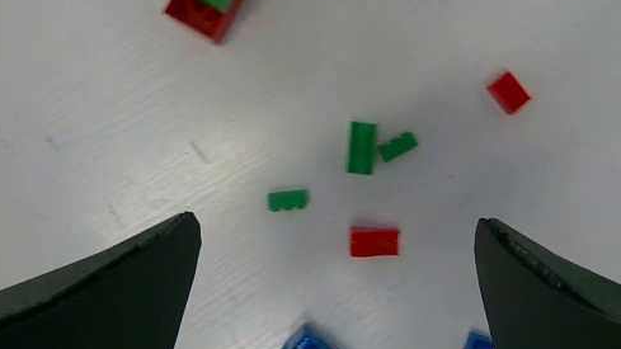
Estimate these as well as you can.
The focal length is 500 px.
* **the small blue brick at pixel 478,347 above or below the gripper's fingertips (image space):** Below
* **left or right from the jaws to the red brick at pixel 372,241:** Right
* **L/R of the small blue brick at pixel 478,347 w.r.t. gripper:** Right
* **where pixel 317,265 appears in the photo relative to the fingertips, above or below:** Below
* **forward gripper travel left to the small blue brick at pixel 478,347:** 3.3 cm
